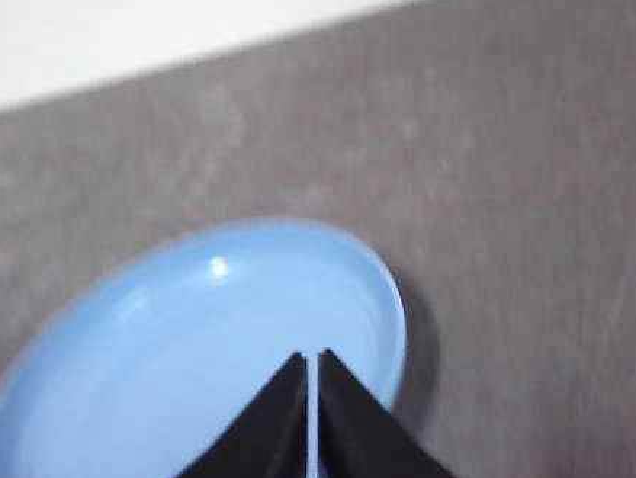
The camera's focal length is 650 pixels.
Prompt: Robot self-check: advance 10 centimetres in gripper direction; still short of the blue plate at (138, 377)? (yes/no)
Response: Yes.

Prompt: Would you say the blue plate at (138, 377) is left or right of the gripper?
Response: Left.

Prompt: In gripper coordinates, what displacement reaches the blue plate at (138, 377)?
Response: 8.7 centimetres left, 12.5 centimetres down, 17.7 centimetres forward.

